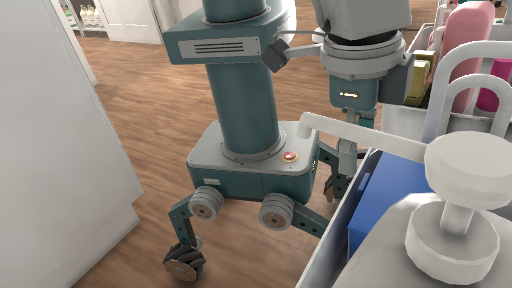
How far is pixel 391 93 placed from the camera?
10.45 inches

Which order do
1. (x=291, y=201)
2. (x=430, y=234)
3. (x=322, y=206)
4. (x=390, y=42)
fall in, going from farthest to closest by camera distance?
(x=322, y=206) > (x=291, y=201) > (x=390, y=42) > (x=430, y=234)

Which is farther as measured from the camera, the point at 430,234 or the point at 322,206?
the point at 322,206

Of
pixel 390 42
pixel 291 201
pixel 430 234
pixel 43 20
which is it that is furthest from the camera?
pixel 43 20

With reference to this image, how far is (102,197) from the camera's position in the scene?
1.22 meters

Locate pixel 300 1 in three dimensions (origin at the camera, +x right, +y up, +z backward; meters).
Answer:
(0.603, 1.932, -4.266)

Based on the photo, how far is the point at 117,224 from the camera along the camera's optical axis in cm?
130.4

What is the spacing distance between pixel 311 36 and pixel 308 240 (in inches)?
92.90

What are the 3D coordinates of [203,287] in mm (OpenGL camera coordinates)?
(-184, -503, -1104)

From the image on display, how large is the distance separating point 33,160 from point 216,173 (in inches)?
23.10

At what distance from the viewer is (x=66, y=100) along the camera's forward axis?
3.376 ft

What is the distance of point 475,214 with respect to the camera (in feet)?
0.41

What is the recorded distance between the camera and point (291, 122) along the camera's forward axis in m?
1.03

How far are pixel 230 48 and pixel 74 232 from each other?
3.060ft

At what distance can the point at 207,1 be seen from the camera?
68.6cm

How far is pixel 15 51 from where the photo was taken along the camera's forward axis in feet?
2.91

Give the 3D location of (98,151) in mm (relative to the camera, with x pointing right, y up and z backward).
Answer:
(-582, -28, -1162)

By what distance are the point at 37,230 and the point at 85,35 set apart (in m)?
4.25

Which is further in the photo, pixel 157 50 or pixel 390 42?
pixel 157 50

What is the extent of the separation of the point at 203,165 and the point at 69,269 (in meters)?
0.72

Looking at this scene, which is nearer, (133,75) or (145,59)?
(133,75)

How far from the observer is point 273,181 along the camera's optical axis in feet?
2.85

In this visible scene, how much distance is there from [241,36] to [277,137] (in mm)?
347
